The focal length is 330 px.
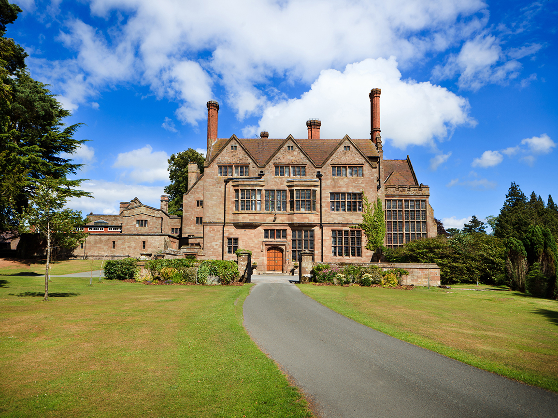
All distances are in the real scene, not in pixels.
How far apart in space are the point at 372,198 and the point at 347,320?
26.5m

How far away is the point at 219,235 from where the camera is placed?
36697mm

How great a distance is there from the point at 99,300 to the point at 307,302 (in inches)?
391

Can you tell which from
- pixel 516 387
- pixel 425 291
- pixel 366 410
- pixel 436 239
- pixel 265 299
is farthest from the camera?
pixel 436 239

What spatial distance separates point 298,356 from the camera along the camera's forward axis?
786cm

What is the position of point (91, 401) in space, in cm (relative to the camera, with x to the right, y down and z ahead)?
(-295, 303, 502)

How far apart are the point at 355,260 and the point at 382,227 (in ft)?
15.9

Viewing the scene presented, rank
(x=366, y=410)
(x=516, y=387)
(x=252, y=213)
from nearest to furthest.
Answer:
(x=366, y=410), (x=516, y=387), (x=252, y=213)

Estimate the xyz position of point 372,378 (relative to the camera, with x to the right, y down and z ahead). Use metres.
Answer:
(1.87, 3.39, 6.58)

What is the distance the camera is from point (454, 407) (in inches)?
213

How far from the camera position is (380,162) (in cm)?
3921

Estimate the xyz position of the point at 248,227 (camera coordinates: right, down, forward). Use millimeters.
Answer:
(-3498, 2035, 36590)

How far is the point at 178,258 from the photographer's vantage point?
25712 mm

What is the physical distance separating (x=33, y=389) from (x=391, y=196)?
37.8 metres

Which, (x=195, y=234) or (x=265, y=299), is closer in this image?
(x=265, y=299)

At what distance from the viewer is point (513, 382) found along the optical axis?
257 inches

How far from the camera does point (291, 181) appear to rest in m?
36.9

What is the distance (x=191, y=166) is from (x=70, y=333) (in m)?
35.4

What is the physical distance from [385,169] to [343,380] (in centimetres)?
4124

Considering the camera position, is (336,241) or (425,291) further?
(336,241)

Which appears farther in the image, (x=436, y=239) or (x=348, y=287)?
(x=436, y=239)

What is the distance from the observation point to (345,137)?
37.7 m

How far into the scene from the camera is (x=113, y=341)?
323 inches
